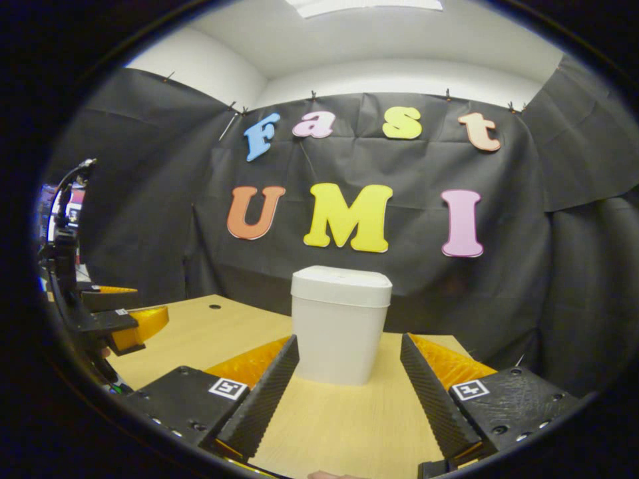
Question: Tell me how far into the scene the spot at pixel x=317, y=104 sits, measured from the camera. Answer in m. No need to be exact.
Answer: 0.99

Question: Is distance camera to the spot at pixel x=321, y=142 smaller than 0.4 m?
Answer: No.

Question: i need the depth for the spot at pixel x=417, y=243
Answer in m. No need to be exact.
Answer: 0.72

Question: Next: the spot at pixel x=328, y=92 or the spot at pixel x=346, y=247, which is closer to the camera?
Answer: spot at pixel x=346, y=247

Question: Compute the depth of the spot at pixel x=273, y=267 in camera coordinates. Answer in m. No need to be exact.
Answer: 0.90

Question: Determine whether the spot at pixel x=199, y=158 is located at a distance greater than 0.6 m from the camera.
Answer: Yes.

